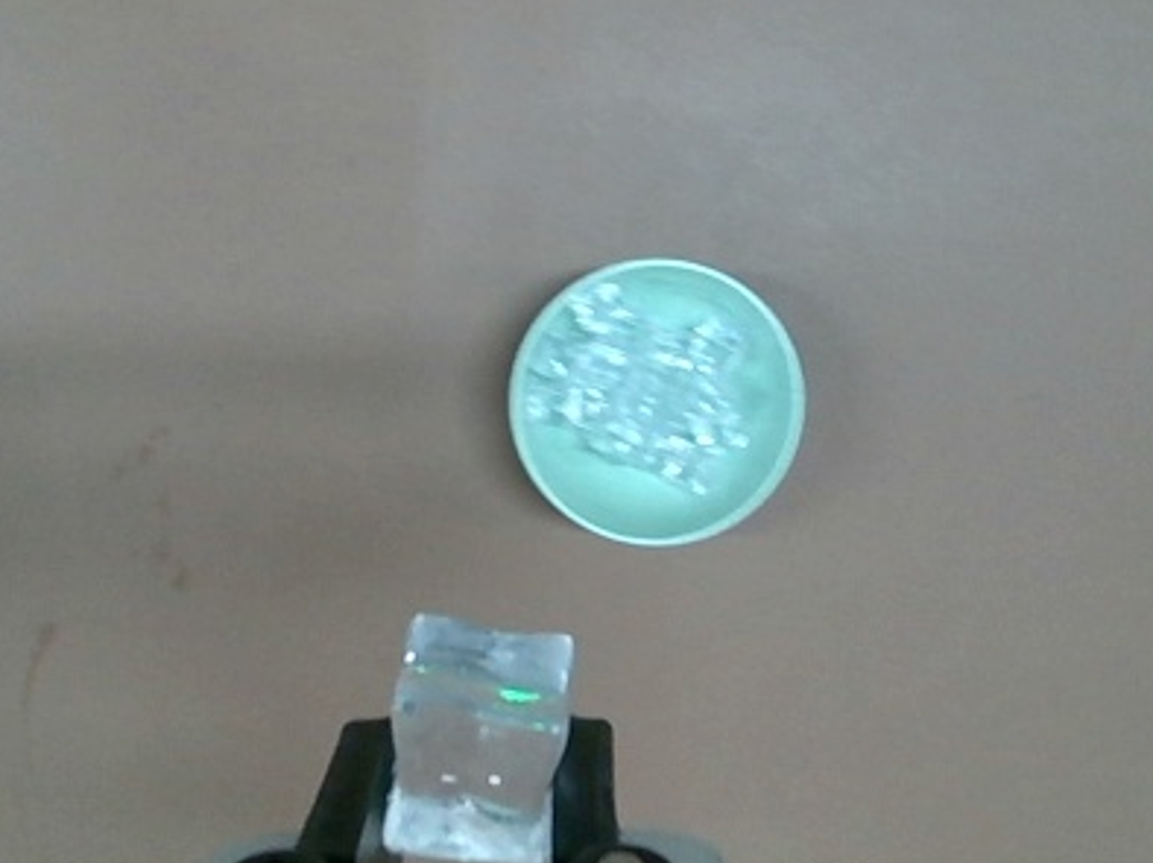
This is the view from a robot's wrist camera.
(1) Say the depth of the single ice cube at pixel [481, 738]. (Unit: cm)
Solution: The depth is 14.3 centimetres.
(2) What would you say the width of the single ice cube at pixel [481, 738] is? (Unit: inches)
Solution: Maybe 0.8 inches.
